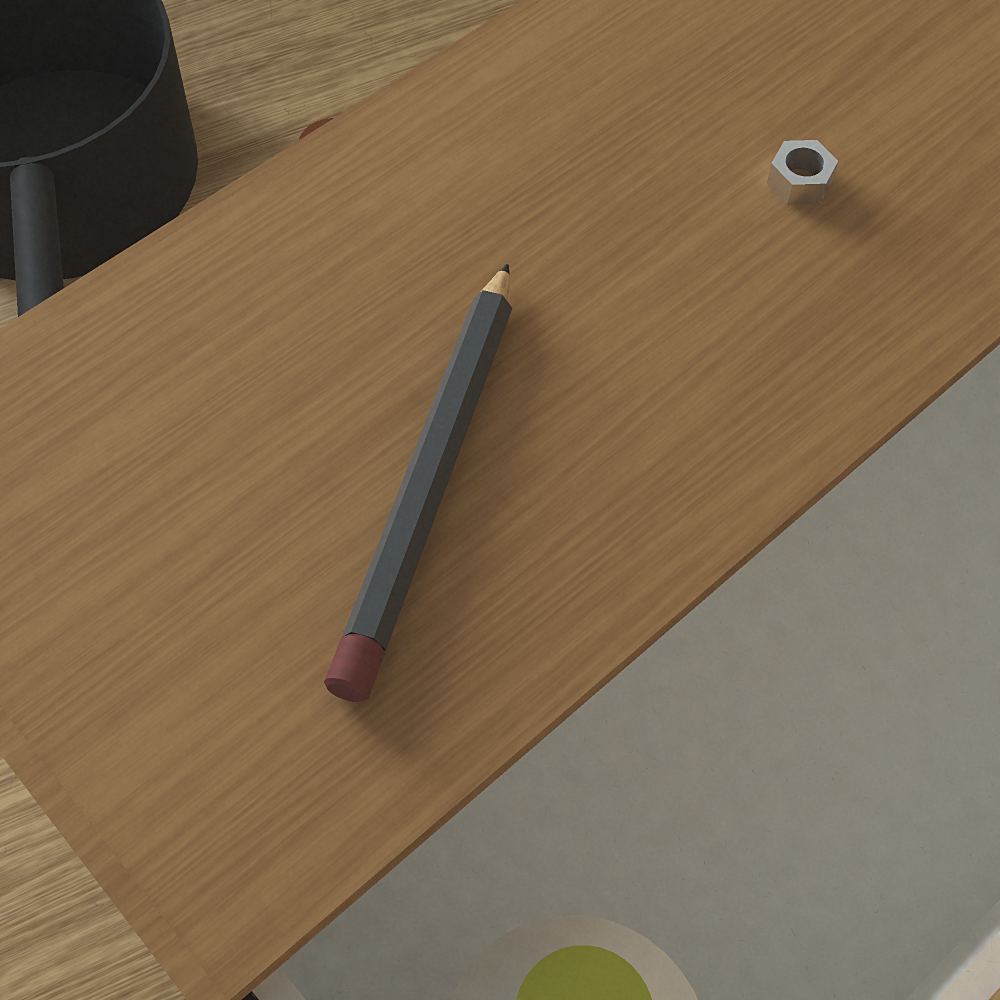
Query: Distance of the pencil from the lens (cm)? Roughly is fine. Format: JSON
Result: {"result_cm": 34}
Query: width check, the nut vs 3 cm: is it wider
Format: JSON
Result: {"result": false}
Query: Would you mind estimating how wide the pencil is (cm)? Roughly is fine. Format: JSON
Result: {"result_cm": 1}
